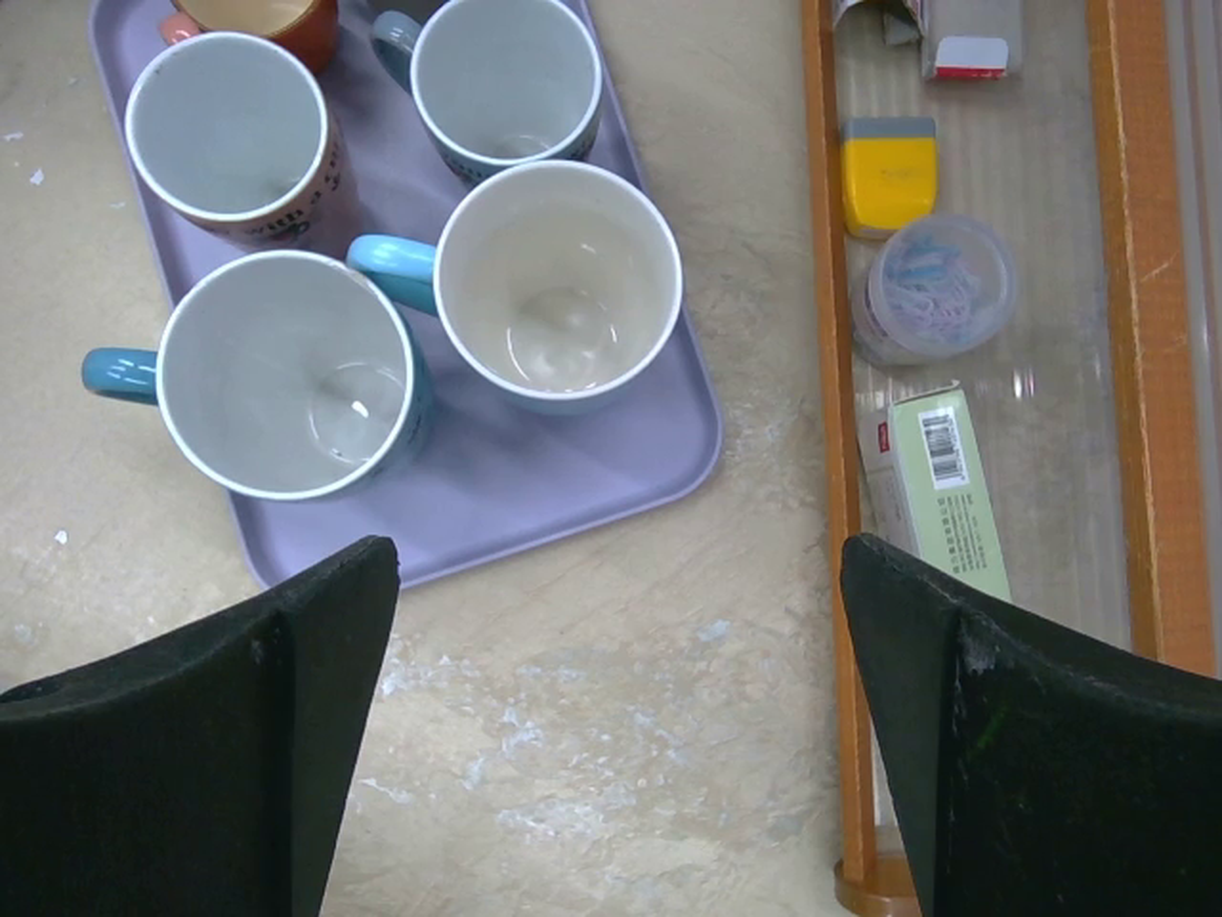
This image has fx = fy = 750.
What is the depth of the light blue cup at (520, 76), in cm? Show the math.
Real size ≈ 6.8 cm
Edge pixels: (415, 100), (597, 59)
Size in the image = √((597 − 415)² + (100 − 59)²) = 187 px
Depth = focal length × real size / size in the image = 750 × 6.8 / 187 = 27.3 cm
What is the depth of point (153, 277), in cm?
34.1
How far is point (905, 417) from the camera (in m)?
0.308
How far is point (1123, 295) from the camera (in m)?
0.248
